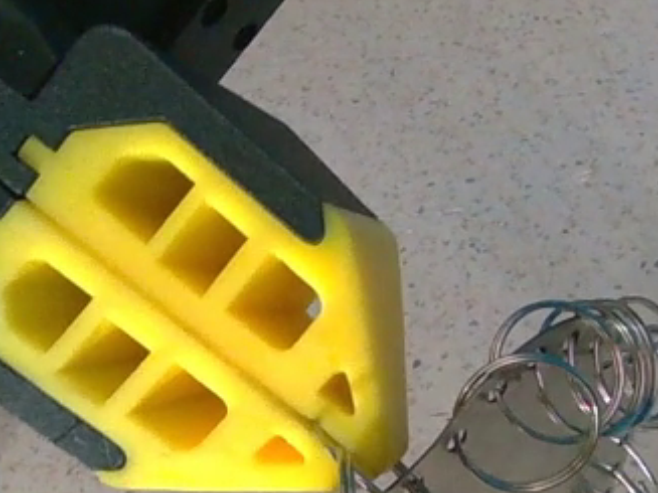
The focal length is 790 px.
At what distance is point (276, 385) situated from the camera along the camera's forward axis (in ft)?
0.35

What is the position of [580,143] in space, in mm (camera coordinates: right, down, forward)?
(116, -47, 360)

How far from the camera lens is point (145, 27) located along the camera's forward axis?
0.445 feet

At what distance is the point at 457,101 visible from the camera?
1.319ft

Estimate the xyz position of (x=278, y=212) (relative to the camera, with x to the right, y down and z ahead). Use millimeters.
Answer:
(-6, -4, 102)

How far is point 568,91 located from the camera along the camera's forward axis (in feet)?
1.25

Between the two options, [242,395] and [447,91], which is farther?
[447,91]

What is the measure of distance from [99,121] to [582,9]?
1.214 feet

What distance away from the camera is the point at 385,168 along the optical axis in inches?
15.40

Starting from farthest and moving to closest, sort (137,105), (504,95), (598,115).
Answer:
(504,95)
(598,115)
(137,105)

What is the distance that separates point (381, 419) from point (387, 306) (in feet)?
0.05

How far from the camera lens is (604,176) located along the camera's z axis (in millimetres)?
344

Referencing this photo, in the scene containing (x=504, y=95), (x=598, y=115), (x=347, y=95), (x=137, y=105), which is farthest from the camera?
(x=347, y=95)

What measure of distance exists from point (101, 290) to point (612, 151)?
0.30 m

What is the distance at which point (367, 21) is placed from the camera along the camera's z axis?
468 mm

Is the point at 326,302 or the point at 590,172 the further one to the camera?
the point at 590,172

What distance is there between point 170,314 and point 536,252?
0.25 meters

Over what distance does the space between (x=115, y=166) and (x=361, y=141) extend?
312 millimetres

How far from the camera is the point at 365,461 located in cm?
10.9

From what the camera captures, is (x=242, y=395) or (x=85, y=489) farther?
(x=85, y=489)

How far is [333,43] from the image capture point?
466mm

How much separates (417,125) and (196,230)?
309 mm

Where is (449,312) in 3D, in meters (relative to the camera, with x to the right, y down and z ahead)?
(0.051, 0.028, 0.329)
